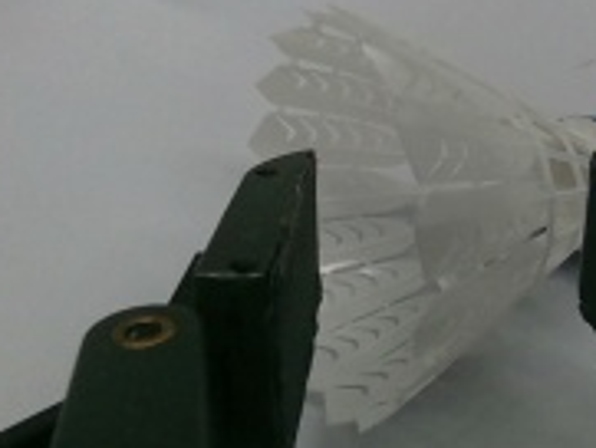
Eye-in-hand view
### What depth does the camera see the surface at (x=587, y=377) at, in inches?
around 5.0 in

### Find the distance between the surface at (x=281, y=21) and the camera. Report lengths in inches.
around 6.9 in

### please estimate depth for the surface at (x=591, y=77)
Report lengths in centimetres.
around 16.3 cm

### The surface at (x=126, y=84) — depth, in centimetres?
around 16.5 cm

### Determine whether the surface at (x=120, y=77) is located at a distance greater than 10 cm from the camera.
yes

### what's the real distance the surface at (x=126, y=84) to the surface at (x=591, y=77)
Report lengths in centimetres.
around 10.9 cm

